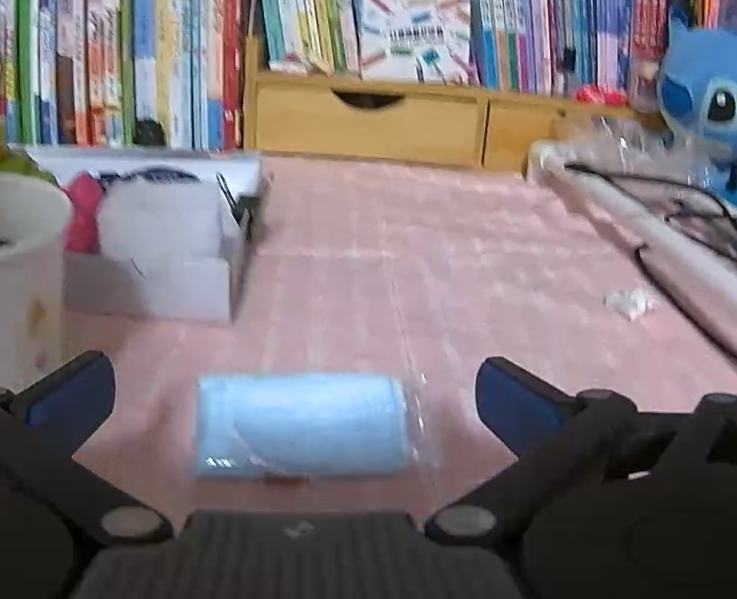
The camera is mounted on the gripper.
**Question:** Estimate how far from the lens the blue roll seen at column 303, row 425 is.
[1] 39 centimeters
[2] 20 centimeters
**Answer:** 2

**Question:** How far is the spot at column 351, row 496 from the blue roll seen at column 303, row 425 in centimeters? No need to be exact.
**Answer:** 3 centimeters

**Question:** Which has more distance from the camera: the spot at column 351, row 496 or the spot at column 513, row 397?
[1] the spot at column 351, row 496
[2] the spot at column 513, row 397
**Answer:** 1

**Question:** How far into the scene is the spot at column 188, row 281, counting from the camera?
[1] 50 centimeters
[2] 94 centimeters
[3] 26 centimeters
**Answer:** 3

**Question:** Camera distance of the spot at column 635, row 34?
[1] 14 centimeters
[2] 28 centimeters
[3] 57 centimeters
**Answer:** 3

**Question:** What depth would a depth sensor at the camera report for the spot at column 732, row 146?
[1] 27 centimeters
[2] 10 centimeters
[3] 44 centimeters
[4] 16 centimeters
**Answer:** 3

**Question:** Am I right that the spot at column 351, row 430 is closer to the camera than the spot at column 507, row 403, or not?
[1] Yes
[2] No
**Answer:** 2

